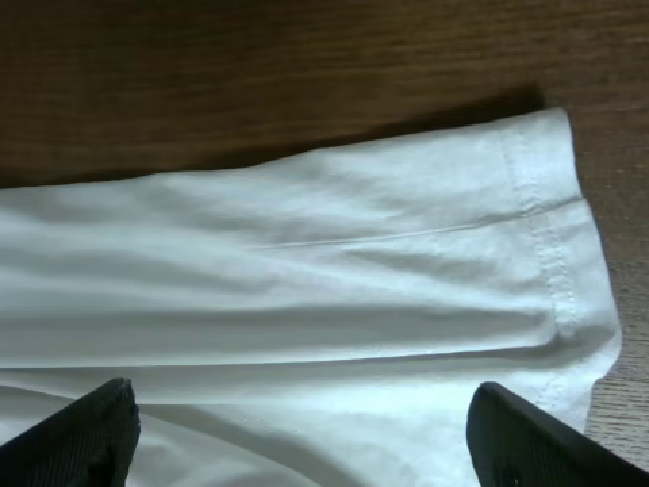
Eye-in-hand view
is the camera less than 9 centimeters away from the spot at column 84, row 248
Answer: No
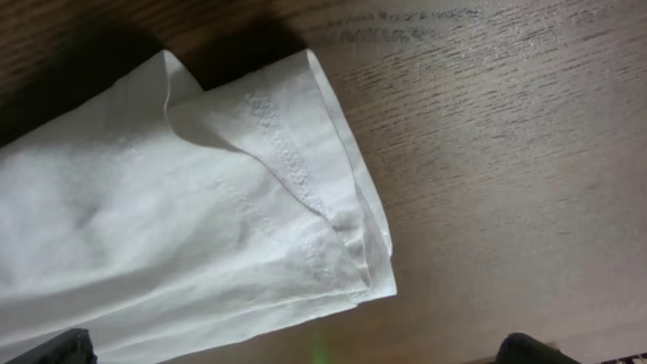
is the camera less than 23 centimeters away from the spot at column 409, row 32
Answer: Yes
